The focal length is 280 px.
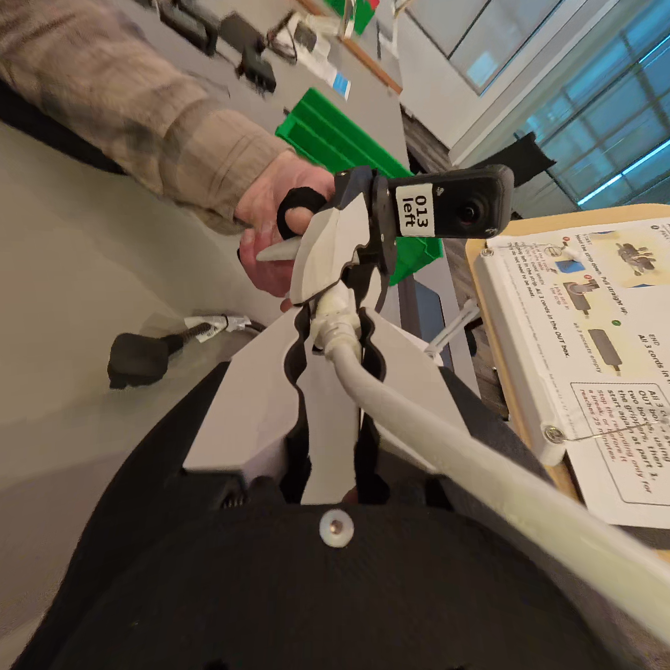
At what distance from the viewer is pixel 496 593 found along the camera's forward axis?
0.043 m

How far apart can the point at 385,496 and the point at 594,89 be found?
6418mm

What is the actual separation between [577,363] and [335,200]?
0.776 feet

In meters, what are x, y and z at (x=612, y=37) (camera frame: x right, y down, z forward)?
(3.311, -3.553, 3.357)

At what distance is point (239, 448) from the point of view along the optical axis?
6.7 cm

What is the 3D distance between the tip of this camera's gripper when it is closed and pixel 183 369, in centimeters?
17.3

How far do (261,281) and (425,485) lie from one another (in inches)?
7.71

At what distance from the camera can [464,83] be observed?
4.043 metres

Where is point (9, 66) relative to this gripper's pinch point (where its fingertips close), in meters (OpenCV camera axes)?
(-0.256, -0.196, 0.068)

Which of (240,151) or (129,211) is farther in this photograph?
(129,211)

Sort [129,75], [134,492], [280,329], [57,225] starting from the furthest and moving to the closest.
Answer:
[57,225] > [129,75] > [280,329] > [134,492]

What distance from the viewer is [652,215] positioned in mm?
306

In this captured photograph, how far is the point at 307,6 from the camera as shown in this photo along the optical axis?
1.280 metres

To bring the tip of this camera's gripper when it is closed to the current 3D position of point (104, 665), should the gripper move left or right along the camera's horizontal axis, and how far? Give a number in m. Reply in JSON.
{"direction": "left", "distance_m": 0.030}

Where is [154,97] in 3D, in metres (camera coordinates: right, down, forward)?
(-0.140, -0.184, 0.218)

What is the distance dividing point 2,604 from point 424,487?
238 mm

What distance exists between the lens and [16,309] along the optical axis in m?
0.206

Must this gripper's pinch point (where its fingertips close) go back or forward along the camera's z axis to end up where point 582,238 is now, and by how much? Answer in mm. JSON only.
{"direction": "forward", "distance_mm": 153}

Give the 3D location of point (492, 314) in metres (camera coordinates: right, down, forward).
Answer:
(0.153, -0.020, 0.274)

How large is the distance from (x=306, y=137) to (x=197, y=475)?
0.590 m

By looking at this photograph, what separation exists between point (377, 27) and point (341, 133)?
2.206 metres

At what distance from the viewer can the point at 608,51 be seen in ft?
12.194

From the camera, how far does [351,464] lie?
29.8cm

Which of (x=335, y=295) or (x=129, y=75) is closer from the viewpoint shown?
(x=335, y=295)

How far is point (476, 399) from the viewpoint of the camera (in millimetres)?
82

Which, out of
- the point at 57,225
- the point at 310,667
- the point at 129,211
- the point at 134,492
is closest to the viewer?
the point at 310,667
